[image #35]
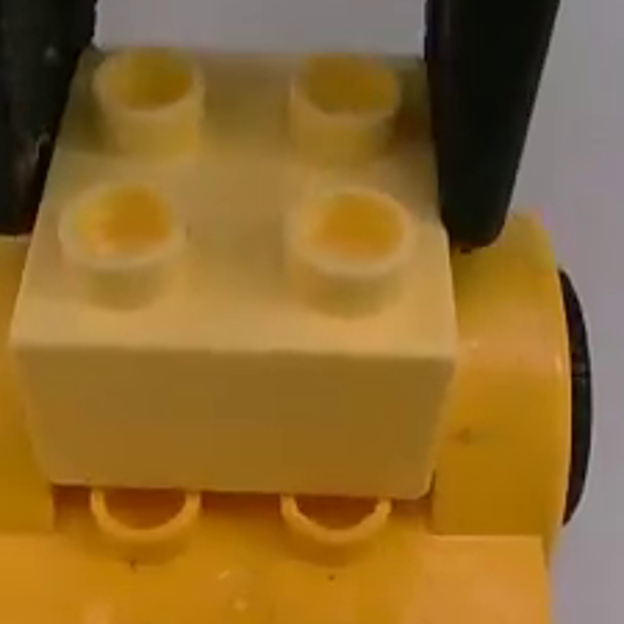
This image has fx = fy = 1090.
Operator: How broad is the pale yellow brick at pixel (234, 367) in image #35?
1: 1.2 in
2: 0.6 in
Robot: 1
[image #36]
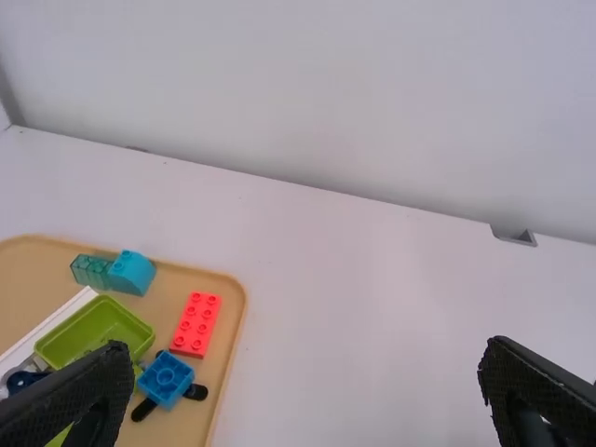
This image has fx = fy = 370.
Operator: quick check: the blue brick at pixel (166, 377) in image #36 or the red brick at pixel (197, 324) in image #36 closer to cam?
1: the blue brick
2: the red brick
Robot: 1
